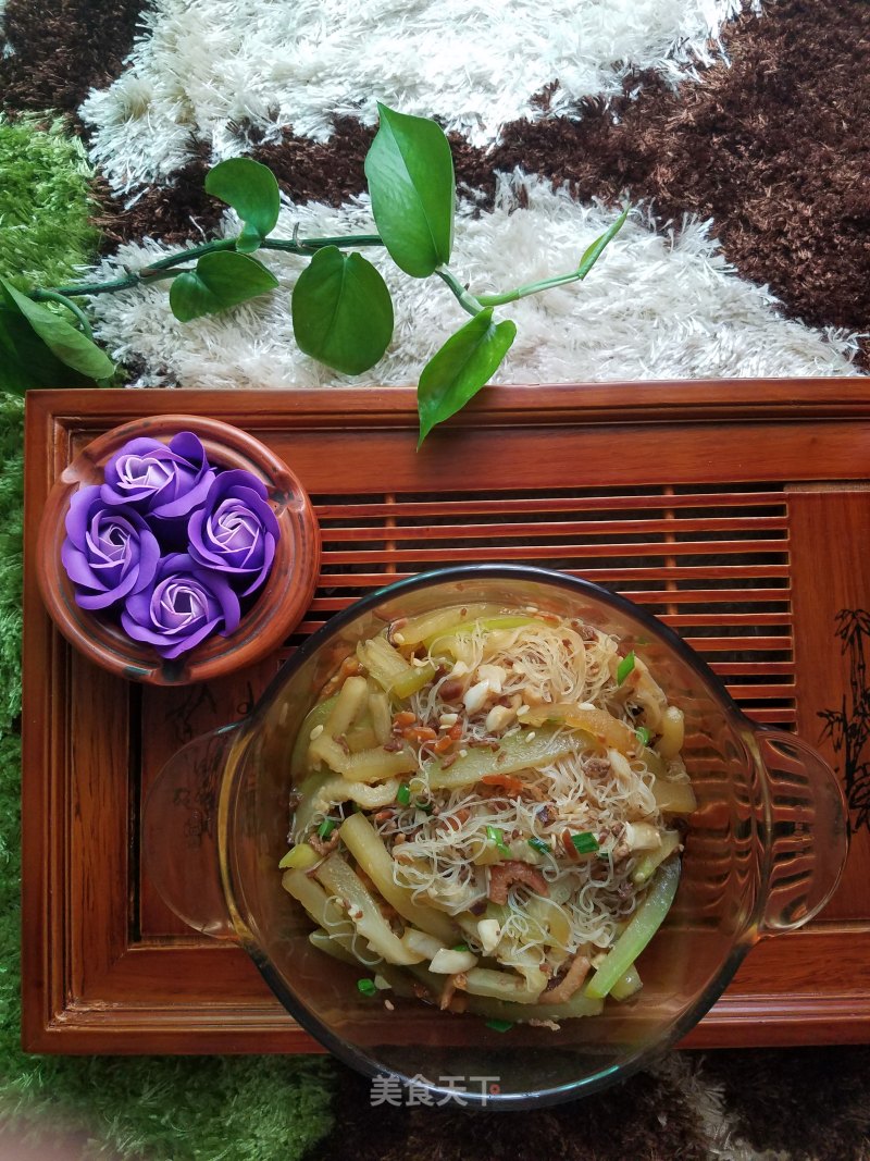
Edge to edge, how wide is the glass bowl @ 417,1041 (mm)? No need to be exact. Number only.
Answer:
205
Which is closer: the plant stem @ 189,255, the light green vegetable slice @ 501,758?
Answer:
light green vegetable slice
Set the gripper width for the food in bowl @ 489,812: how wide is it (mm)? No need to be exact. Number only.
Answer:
155
